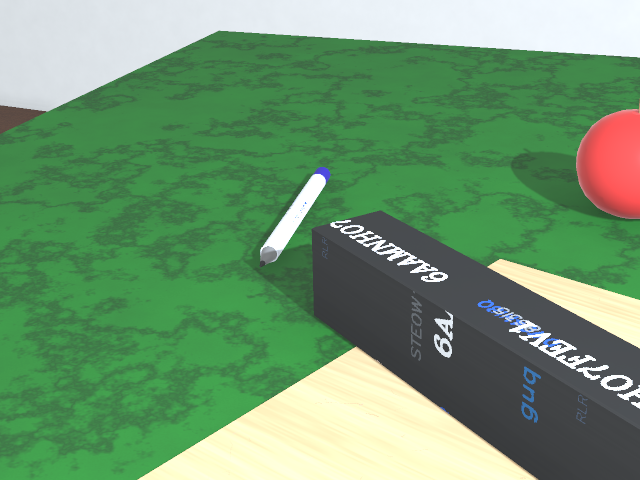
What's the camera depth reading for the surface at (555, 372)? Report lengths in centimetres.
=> 37.1
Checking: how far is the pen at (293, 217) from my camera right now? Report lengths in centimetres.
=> 61.2
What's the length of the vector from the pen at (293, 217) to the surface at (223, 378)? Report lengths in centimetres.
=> 16.6
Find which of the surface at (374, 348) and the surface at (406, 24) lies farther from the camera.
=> surface at (406, 24)
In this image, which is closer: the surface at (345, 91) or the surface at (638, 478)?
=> surface at (638, 478)
